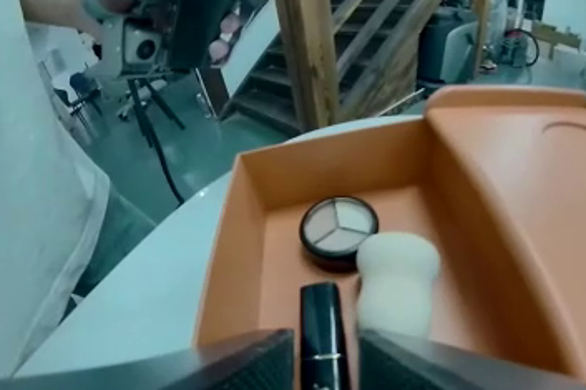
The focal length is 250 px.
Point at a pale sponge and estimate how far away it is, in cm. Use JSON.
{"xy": [397, 274], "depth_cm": 10.1}
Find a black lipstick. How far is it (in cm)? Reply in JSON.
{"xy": [327, 365], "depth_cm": 10.2}
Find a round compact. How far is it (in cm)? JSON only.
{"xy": [341, 223], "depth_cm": 15.4}
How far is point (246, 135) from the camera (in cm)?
188.7
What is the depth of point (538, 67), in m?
2.394
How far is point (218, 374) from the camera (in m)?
0.062
